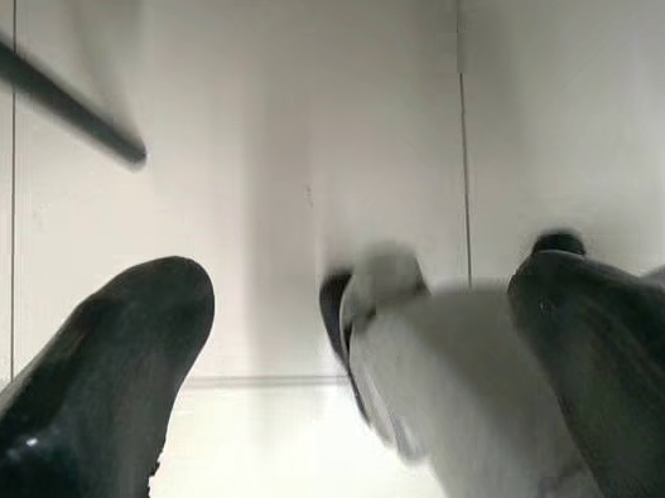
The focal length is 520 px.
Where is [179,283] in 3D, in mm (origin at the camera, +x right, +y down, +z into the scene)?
(-27, 6, 90)

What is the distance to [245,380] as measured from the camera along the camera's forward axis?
23.53 inches

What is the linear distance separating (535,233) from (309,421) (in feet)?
1.143

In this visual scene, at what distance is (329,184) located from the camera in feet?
2.006

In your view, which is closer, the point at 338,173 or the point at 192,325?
the point at 192,325

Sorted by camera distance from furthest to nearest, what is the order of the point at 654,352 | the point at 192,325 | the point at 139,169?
the point at 139,169
the point at 192,325
the point at 654,352

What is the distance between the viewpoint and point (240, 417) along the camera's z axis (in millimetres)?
605

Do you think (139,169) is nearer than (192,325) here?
No

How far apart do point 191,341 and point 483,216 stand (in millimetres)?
562

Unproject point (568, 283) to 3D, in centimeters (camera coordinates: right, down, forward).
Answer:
(3.9, 0.6, 8.4)

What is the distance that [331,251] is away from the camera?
1.968 feet

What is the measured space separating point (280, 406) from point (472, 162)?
0.372 m

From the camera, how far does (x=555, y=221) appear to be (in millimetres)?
618

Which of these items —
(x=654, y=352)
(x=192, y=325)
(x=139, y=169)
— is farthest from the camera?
(x=139, y=169)

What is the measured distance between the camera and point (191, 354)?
0.093m

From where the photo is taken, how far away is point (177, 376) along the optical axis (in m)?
0.085

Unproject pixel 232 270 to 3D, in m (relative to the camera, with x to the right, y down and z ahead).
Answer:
(-0.116, 0.025, 0.597)

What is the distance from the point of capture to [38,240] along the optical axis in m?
0.593

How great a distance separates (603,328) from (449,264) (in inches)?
21.03

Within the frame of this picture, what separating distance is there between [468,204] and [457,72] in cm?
16.9

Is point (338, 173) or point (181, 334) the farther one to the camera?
point (338, 173)

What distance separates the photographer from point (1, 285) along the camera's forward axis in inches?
23.23

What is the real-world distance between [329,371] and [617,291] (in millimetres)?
528
